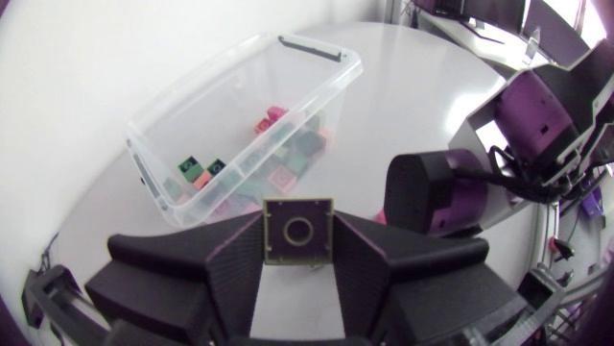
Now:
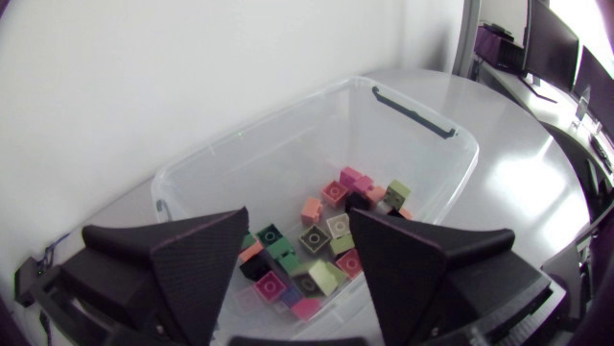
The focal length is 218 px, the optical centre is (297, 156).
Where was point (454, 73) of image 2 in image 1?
[386, 22]
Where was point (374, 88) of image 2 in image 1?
[280, 37]
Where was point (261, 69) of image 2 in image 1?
[200, 42]
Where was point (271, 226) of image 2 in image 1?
[217, 160]
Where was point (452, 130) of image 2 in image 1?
[339, 53]
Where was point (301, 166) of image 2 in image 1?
[233, 107]
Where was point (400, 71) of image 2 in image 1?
[332, 26]
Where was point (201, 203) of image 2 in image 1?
[159, 143]
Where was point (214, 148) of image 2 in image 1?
[162, 97]
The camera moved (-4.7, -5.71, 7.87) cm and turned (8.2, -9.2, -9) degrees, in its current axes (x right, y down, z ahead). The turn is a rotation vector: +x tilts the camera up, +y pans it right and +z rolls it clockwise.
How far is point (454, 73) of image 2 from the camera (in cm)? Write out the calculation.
In image 1: (386, 22)
Lens distortion: too large to triangulate
Depth by eye ≈ 70.9 cm
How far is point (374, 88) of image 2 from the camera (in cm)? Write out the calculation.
In image 1: (280, 37)
Lens distortion: too large to triangulate
Depth by eye ≈ 26.1 cm
